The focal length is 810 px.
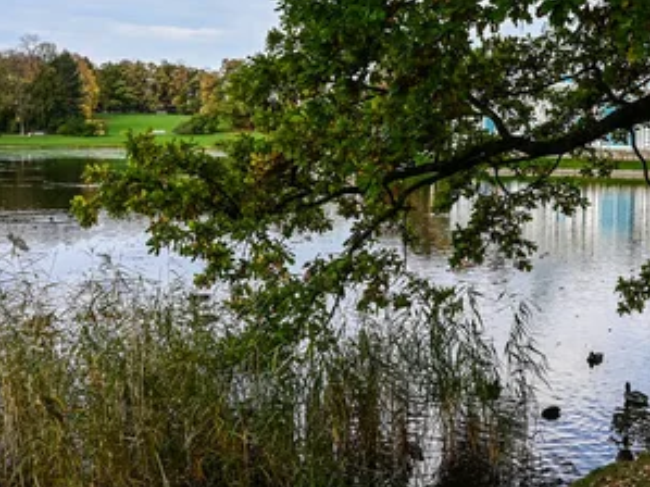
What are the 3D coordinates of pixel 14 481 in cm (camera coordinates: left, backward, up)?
(232, -663, -180)

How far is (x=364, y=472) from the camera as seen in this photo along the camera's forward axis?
764 cm

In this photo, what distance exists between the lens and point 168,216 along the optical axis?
287 inches

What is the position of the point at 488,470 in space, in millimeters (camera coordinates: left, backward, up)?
(-1671, -8189, -2319)

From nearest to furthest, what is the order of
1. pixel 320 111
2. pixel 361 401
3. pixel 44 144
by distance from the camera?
pixel 320 111, pixel 361 401, pixel 44 144

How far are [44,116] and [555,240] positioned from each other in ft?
231

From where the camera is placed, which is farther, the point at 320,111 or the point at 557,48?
the point at 557,48

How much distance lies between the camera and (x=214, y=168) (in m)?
7.41

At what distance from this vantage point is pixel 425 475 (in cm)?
817

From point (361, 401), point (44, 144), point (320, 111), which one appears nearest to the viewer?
point (320, 111)

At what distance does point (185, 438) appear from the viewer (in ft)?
21.5

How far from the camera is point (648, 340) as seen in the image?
13034 mm

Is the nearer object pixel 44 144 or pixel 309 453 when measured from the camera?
pixel 309 453

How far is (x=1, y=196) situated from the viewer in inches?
1293

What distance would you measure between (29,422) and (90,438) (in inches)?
26.7

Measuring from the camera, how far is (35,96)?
82.0 m

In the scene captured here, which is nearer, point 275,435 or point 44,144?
point 275,435

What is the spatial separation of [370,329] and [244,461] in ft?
10.5

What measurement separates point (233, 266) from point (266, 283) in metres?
0.35

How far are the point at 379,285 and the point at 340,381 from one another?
1.04 metres

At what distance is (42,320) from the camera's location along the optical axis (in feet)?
24.6

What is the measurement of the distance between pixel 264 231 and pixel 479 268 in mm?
11550

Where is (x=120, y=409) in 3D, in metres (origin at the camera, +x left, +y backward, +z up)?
(1.49, -6.35, -1.23)
